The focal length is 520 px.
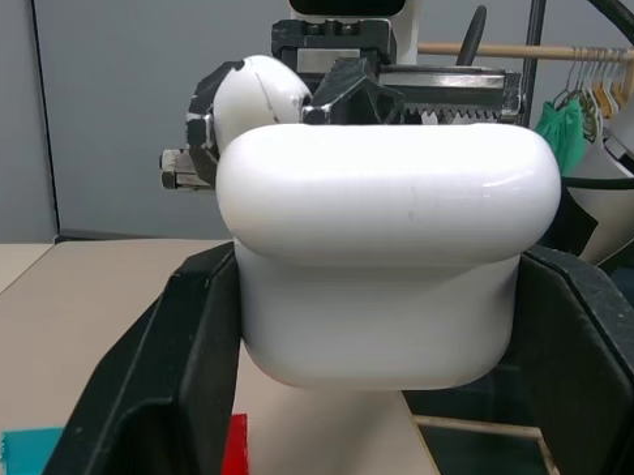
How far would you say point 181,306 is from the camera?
7.5 cm

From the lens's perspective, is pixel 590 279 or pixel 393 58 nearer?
pixel 590 279

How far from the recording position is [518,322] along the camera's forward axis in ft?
0.298

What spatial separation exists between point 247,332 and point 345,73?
0.069m

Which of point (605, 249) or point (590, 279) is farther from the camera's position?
point (605, 249)

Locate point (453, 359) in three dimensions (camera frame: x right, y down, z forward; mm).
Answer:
(24, 22, 91)

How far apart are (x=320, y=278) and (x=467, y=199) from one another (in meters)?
0.029

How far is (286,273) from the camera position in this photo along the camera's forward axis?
0.286ft

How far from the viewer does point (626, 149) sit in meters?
0.287

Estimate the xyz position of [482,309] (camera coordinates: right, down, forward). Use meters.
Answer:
(0.028, 0.012, 0.088)

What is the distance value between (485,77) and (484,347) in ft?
0.312

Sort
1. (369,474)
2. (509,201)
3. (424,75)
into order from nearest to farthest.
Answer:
(509,201) → (424,75) → (369,474)

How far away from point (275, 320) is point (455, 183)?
3.9cm

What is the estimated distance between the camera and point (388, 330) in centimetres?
9.0

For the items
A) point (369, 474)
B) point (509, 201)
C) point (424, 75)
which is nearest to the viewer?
point (509, 201)

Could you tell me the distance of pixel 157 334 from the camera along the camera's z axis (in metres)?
0.070

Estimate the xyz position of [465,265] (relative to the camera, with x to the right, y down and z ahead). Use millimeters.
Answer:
(23, 4, 78)

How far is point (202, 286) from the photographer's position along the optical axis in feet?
0.263

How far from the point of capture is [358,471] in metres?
0.312

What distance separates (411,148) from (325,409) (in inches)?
12.76

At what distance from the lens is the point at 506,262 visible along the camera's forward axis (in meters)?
0.086

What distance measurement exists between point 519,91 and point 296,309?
0.340ft

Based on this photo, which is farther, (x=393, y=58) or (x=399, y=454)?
(x=399, y=454)
